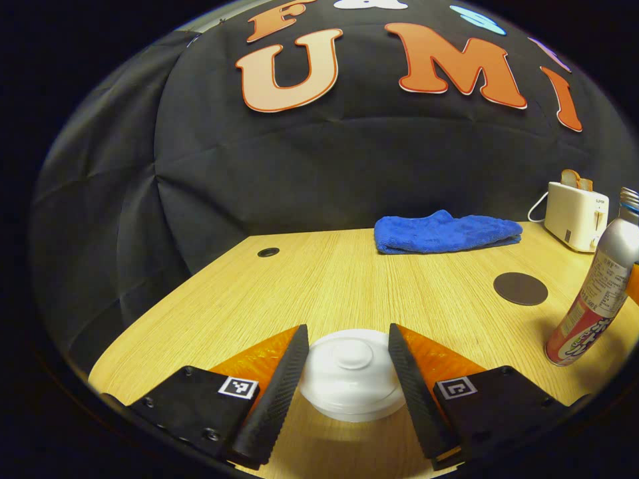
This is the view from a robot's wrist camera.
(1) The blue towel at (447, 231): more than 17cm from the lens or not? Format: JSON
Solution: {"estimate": true}
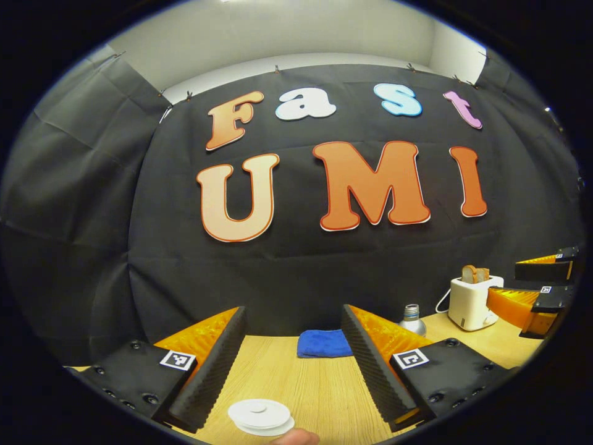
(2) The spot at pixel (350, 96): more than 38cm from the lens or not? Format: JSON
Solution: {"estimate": true}
